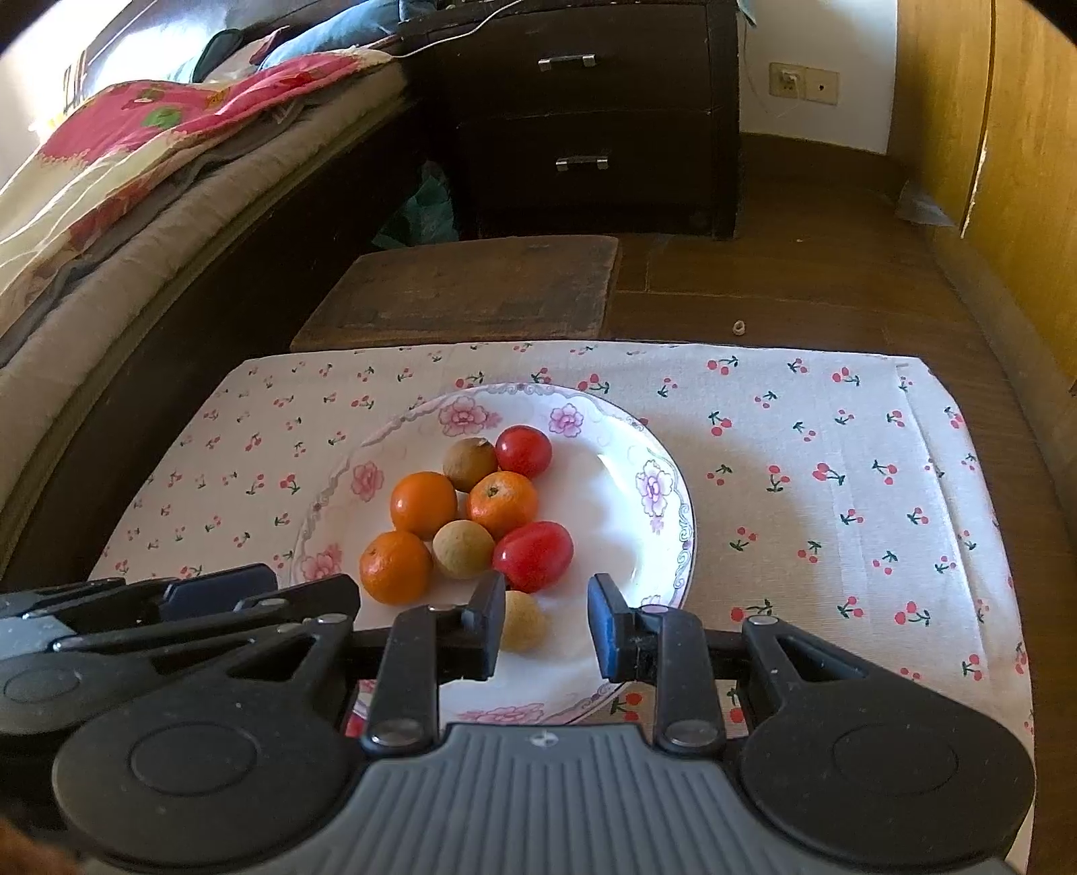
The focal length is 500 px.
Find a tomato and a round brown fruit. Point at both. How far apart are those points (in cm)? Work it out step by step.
Tomato: pixel (532, 554), depth ≈ 20.7 cm
Round brown fruit: pixel (469, 460), depth ≈ 24.6 cm
Gap in the image plane ≈ 5.1 cm
Depth gap = 24.6 − 20.7 = 3.9 cm
Distance = √(gap in the image plane² + depth gap²) = √(5.1² + 3.9²) = 6.4 cm
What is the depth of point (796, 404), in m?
0.265
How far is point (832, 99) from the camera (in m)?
0.795
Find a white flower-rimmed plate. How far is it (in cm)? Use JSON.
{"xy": [611, 484], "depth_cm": 24.3}
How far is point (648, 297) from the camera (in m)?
0.760
